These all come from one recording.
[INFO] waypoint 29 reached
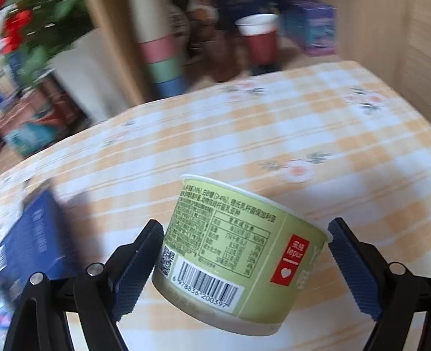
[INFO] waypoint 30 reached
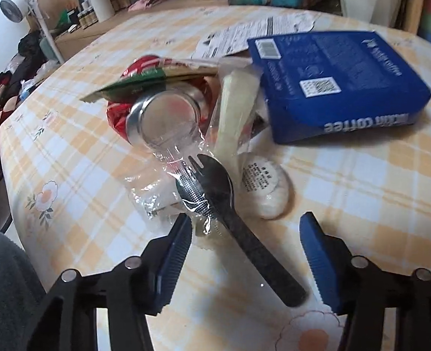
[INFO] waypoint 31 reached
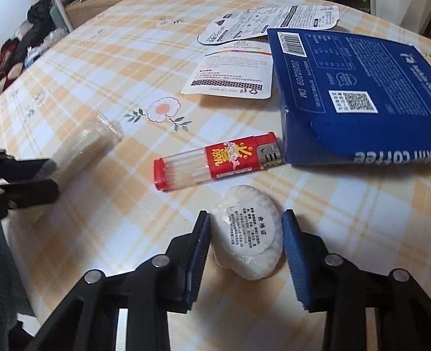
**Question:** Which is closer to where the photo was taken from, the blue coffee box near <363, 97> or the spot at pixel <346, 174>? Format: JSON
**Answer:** {"value": "blue coffee box near <363, 97>"}

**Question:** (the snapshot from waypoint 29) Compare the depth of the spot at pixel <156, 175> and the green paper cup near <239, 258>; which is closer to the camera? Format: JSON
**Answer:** {"value": "green paper cup near <239, 258>"}

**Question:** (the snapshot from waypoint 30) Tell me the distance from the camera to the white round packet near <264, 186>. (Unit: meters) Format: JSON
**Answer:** {"value_m": 0.142}

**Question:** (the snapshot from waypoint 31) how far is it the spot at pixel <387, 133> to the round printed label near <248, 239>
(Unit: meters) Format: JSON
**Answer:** {"value_m": 0.095}

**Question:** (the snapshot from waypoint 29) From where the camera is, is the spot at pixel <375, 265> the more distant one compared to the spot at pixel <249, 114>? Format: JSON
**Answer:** {"value": false}

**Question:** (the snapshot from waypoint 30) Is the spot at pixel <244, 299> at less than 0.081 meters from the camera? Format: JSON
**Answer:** {"value": false}

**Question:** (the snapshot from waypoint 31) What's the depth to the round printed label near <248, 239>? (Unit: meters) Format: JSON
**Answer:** {"value_m": 0.111}

